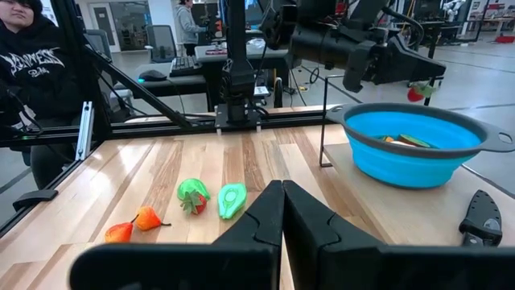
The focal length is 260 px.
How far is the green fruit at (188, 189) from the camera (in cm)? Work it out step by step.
Physical size ≈ 4.8 cm
Opposite edges: (178, 189), (206, 189)
Apparent size = 206 - 178 = 28 px
Depth = focal length × physical size / apparent size = 260 × 4.8 / 28 = 44.6 cm
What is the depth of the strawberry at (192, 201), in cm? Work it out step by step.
Physical size ≈ 3.4 cm
Opposite edges: (186, 195), (201, 211)
Apparent size = √((201 - 186)² + (211 - 195)²) = 22 px
Depth = focal length × physical size / apparent size = 260 × 3.4 / 22 = 40.2 cm
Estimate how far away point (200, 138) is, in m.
0.689
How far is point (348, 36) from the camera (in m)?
0.353
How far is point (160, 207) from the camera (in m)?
0.436
